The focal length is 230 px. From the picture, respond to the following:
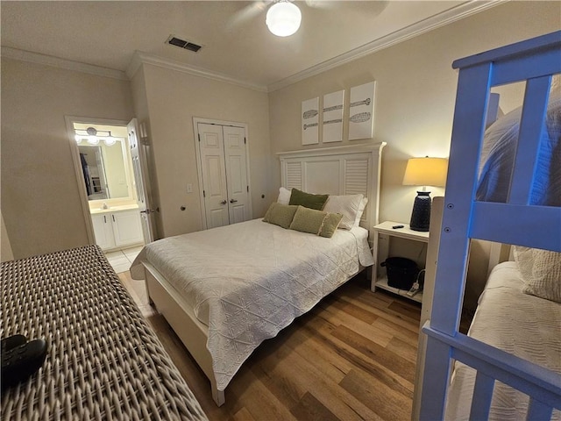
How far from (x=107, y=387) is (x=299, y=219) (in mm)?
2262

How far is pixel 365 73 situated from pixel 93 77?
3.30 metres

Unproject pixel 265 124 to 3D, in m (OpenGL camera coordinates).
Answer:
(-0.26, 1.46, -3.87)

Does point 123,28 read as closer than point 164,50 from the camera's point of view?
Yes

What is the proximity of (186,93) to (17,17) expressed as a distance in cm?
144

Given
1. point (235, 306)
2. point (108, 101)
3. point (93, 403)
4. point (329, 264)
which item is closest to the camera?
point (93, 403)

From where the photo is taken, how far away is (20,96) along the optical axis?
2.42 meters

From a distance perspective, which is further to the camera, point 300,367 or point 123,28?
point 123,28

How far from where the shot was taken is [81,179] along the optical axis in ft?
9.27

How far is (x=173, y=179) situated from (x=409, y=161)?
8.96ft

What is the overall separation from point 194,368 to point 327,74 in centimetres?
343

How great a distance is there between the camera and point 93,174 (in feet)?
13.7

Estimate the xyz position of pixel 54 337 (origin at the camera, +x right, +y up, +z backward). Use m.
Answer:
(-0.52, -0.29, -0.53)

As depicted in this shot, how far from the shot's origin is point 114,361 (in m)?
0.46

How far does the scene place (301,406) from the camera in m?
1.37

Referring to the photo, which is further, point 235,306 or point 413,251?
point 413,251

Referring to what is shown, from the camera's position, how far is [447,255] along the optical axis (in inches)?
26.5

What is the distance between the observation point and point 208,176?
10.8ft

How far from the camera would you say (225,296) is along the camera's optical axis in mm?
1387

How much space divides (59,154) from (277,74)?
2930mm

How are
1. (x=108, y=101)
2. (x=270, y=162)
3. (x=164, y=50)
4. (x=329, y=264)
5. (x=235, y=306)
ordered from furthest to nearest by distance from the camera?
(x=270, y=162)
(x=108, y=101)
(x=164, y=50)
(x=329, y=264)
(x=235, y=306)

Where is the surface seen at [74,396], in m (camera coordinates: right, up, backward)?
(-0.35, -0.32, -0.39)

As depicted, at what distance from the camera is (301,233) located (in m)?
2.47
